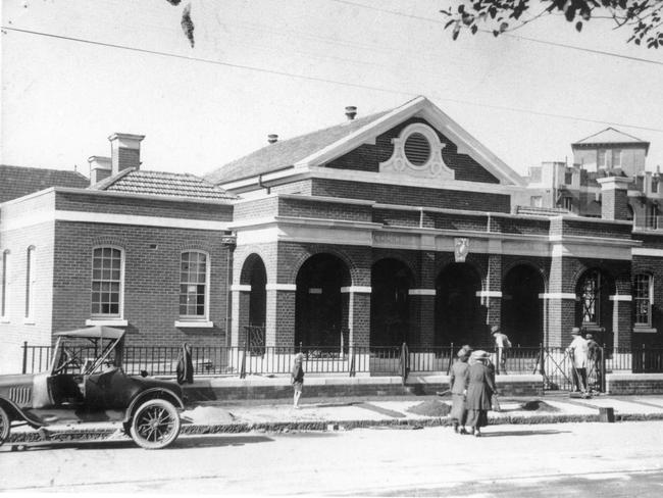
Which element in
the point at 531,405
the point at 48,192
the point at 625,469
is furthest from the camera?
the point at 48,192

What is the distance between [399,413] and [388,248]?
779 cm

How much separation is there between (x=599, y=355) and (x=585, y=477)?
12013 millimetres

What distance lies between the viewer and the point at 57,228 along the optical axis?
75.5 feet

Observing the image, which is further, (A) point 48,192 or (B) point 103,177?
(B) point 103,177

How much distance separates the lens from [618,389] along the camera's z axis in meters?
22.7

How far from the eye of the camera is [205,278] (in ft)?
82.4

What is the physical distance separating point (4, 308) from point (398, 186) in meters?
12.9

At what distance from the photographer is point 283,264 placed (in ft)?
72.7

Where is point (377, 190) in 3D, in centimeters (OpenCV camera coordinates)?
(146, -185, 2722)

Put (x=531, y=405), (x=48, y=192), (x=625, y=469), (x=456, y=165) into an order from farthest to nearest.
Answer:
(x=456, y=165)
(x=48, y=192)
(x=531, y=405)
(x=625, y=469)

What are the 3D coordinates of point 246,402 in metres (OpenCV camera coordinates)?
(-1.82, 3.28, 18.44)

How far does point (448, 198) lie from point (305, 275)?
570 centimetres

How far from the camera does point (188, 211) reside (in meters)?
24.8

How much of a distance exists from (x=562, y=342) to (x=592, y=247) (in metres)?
3.18

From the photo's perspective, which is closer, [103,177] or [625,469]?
[625,469]

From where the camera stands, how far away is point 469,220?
26094 millimetres

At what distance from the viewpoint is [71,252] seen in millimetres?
23125

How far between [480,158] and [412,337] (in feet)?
23.7

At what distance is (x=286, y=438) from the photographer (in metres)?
14.9

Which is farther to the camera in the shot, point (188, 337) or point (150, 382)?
point (188, 337)

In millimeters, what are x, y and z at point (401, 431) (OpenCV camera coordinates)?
(1320, 3439, 16312)

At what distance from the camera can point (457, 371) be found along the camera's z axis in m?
16.0
